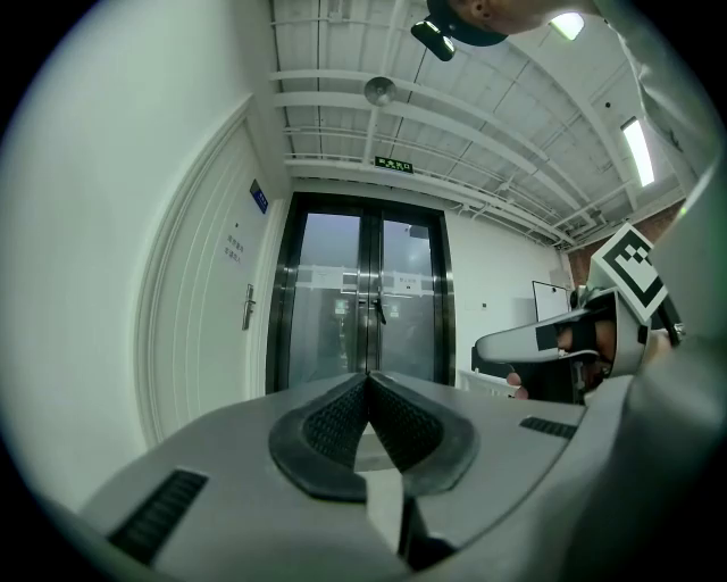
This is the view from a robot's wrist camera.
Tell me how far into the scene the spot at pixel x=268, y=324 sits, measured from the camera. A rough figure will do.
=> 5 ft
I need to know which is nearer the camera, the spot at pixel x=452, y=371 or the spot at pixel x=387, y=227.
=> the spot at pixel x=452, y=371
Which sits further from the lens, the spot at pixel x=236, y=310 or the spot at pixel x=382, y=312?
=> the spot at pixel x=382, y=312
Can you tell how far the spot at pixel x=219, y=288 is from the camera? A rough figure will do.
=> 3 ft
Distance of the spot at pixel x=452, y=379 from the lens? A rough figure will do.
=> 5 ft
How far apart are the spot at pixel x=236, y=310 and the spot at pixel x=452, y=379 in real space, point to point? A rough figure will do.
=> 7 ft
